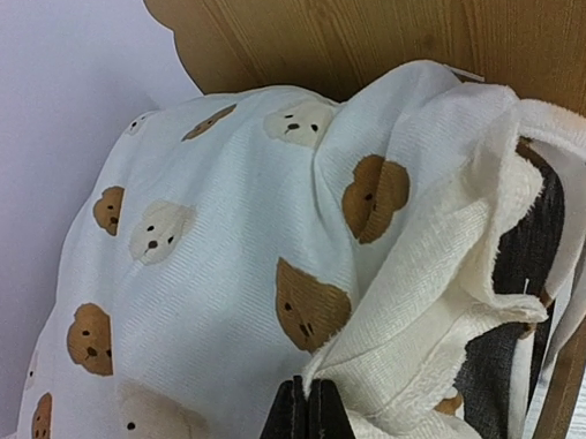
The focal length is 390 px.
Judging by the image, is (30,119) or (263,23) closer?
(263,23)

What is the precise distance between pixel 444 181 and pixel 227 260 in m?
0.09

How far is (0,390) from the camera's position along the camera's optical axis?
32.6 cm

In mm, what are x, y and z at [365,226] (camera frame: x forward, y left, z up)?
(132, -25, -2)

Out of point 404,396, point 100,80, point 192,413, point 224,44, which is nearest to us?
point 404,396

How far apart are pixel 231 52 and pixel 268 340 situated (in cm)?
25.7

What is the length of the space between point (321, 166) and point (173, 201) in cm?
7.4

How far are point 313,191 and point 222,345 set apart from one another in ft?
0.22

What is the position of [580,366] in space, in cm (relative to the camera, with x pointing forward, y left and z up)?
(17.0, -16.1, -8.7)

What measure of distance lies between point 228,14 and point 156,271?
0.21m

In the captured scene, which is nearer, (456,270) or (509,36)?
(456,270)

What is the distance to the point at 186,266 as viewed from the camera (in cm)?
15.5

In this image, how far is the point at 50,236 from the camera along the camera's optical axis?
375mm

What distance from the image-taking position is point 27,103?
1.055 ft

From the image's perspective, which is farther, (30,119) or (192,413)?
(30,119)

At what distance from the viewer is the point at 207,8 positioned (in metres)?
0.27

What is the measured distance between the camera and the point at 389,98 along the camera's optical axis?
0.489 feet

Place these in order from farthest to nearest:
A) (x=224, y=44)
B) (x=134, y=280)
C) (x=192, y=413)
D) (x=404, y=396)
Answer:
(x=224, y=44), (x=134, y=280), (x=192, y=413), (x=404, y=396)

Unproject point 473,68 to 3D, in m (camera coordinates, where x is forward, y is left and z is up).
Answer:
(0.213, -0.112, 0.093)

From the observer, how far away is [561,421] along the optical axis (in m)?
0.16

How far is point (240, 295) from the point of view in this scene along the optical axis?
146 mm

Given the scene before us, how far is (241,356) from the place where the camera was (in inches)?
5.43

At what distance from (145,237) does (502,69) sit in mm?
220
